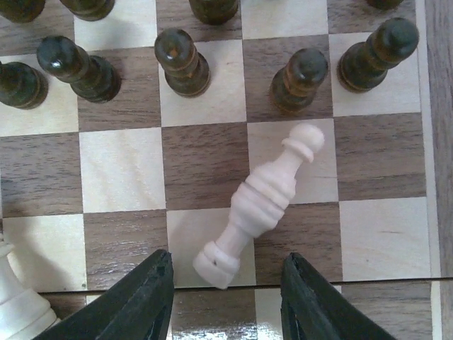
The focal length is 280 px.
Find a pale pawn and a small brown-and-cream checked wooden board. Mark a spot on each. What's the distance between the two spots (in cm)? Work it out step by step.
Pale pawn: pixel (262, 198), depth ≈ 9.1 cm
Small brown-and-cream checked wooden board: pixel (131, 176), depth ≈ 10.0 cm
Difference across the image ≈ 4.6 cm
Depth difference = 10.0 - 9.1 = 0.9 cm
Straight-line distance = √(difference across the image² + depth difference²) = √(4.6² + 0.9²) = 4.7 cm
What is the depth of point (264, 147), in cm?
9.8
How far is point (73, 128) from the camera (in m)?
0.10
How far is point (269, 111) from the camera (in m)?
0.10
